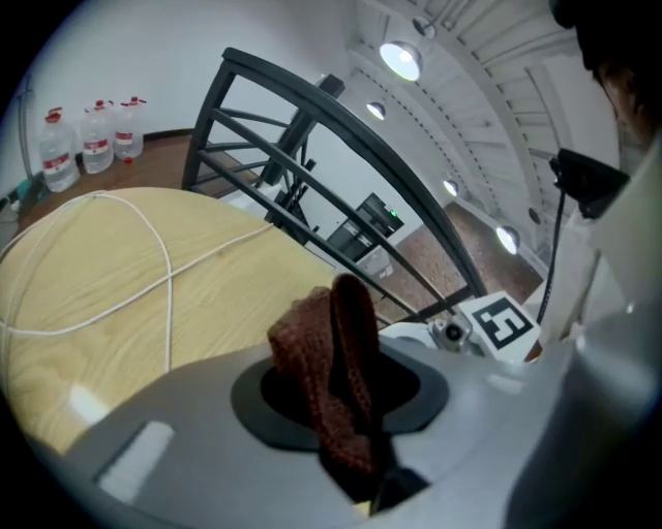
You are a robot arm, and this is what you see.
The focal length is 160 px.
1. Which one is deeper in the image, the spot at pixel (202, 240) or the spot at pixel (437, 134)? Reply in plain English.
The spot at pixel (437, 134) is further away.
2. need distance the spot at pixel (197, 222) to the spot at pixel (393, 210)
Measure in centimeters. Reply in plain English.
Roughly 475.3 cm.
3. Camera-to-spot at pixel (357, 161) range (centimeters)? Reply in plain English.
About 352.6 cm from the camera.
4. Kindly provide the distance between the spot at pixel (437, 134) and the spot at pixel (357, 161). Measure in centimeters. Reply in plain English.
It comes to 220.7 cm.
